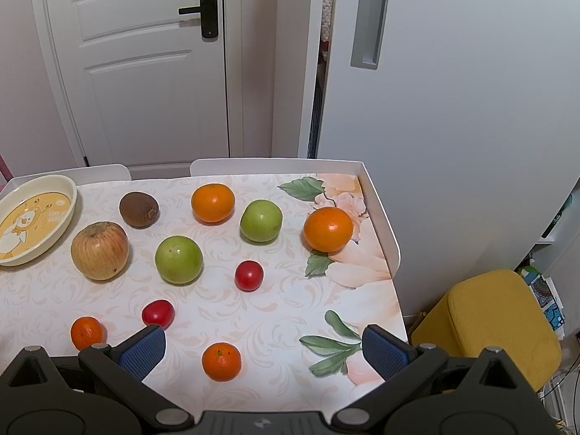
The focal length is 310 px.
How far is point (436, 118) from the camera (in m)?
0.466
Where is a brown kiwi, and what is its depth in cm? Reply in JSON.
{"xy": [138, 210], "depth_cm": 39.5}
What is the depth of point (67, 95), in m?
1.092
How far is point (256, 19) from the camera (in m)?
0.928
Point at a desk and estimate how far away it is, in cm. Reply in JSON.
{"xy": [277, 307], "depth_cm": 33.6}
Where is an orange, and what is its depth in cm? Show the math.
Pixel: (212, 203)
Endpoints: (191, 204), (234, 204)
Apparent span = 234 − 191 = 43 px
Physical span ≈ 5.8 cm
Depth = focal length × physical span / apparent span = 310 × 5.8 / 43 = 41.8 cm
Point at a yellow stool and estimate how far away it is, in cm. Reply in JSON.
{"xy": [497, 327], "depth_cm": 64.9}
